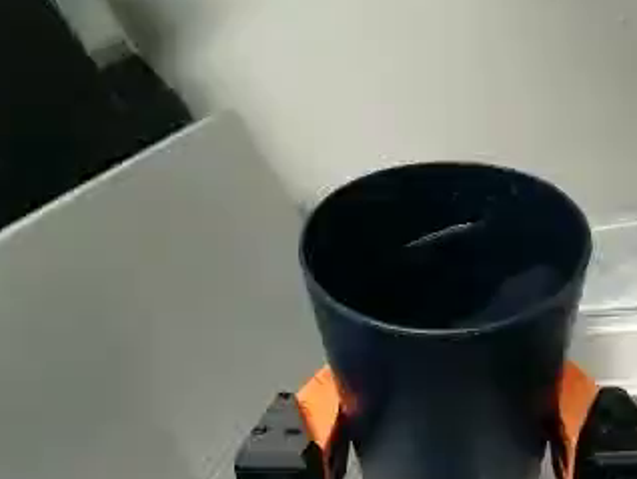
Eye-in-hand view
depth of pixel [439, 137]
19.5 inches
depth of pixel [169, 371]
16.8 inches
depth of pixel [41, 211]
15.3 inches
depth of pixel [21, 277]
14.5 inches
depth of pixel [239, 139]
20.6 inches
